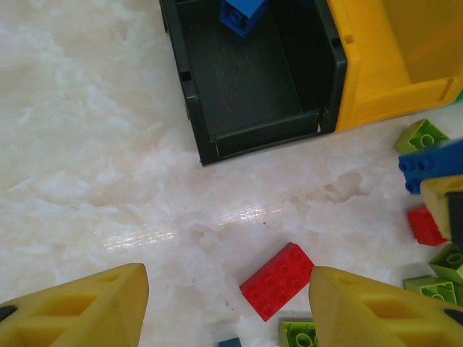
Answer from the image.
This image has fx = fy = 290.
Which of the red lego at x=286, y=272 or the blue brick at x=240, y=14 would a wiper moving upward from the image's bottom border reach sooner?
the red lego
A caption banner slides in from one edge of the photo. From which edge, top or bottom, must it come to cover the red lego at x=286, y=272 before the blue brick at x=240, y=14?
bottom
